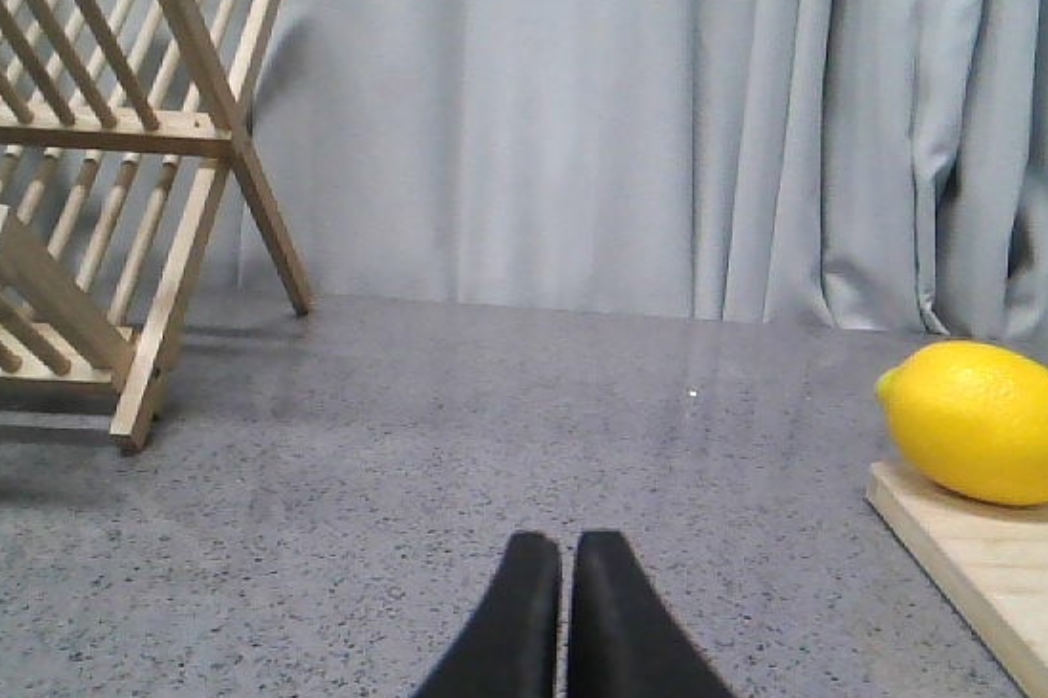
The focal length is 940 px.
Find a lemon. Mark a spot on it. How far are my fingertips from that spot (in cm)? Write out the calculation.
Where the fingertips would meet: at (566, 598), depth ≈ 11.6 cm
Lemon: at (985, 421), depth ≈ 37.8 cm
Ahead = object depth − fingertip depth = 37.8 − 11.6 = 26.2 cm
Right of the fingertips ≈ 16.6 cm
Down from the fingertips ≈ 0.3 cm
Distance = √(ahead² + right² + down²) = √(26.2² + 16.6² + 0.3²) = 31.0 cm
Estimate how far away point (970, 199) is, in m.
0.742
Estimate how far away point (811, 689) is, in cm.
30.1
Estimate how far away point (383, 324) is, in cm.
70.4
